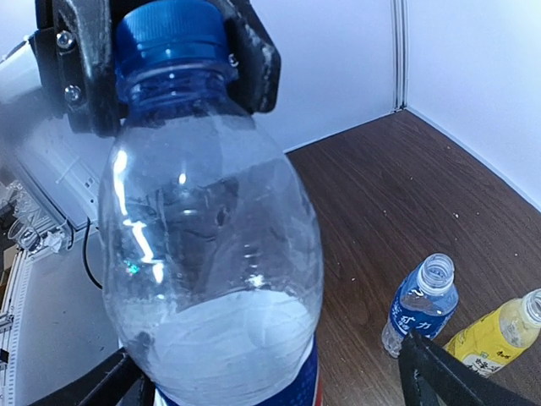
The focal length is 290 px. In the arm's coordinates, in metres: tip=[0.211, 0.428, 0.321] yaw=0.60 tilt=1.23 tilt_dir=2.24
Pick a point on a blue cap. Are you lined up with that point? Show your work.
Blue cap: at (162, 31)
Spot straight below the gripper: (279, 354)
Offset right in the picture ≈ -0.005 m
Offset up in the picture ≈ 0.034 m
Picture right, in the arm's axes = (cos(yaw), sin(yaw)) = (cos(0.60), sin(0.60)) = (0.825, 0.565)
Picture up, in the arm's axes = (-sin(yaw), cos(yaw)) = (-0.565, 0.825)
Move = offset right × picture right + offset up × picture up = -0.005 × (0.825, 0.565) + 0.034 × (-0.565, 0.825) = (-0.023, 0.025) m
Target = tip + move = (0.211, 0.428) + (-0.023, 0.025) = (0.188, 0.453) m
Distance to move = √((-0.023)² + 0.025²) = 0.034 m
Lined up (within 0.02 m)? 0.034 ≥ 0.02, so no
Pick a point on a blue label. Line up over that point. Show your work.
Blue label: at (404, 319)
Spot straight below the gripper: (279, 354)
Offset right in the picture ≈ 0.089 m
Offset up in the picture ≈ 0.064 m
Picture right, in the arm's axes = (cos(yaw), sin(yaw)) = (cos(0.60), sin(0.60)) = (0.825, 0.565)
Picture up, in the arm's axes = (-sin(yaw), cos(yaw)) = (-0.565, 0.825)
Move = offset right × picture right + offset up × picture up = 0.089 × (0.825, 0.565) + 0.064 × (-0.565, 0.825) = (0.037, 0.103) m
Target = tip + move = (0.211, 0.428) + (0.037, 0.103) = (0.248, 0.531) m
Distance to move = √(0.037² + 0.103²) = 0.109 m
Already lined up (within 0.02 m)? 0.109 ≥ 0.02, so no
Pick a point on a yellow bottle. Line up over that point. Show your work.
Yellow bottle: at (500, 336)
Spot straight below the gripper: (279, 354)
Offset right in the picture ≈ 0.167 m
Offset up in the picture ≈ 0.016 m
Picture right, in the arm's axes = (cos(yaw), sin(yaw)) = (cos(0.60), sin(0.60)) = (0.825, 0.565)
Picture up, in the arm's axes = (-sin(yaw), cos(yaw)) = (-0.565, 0.825)
Move = offset right × picture right + offset up × picture up = 0.167 × (0.825, 0.565) + 0.016 × (-0.565, 0.825) = (0.129, 0.108) m
Target = tip + move = (0.211, 0.428) + (0.129, 0.108) = (0.340, 0.536) m
Distance to move = √(0.129² + 0.108²) = 0.168 m
Already lined up (within 0.02 m)? 0.168 ≥ 0.02, so no
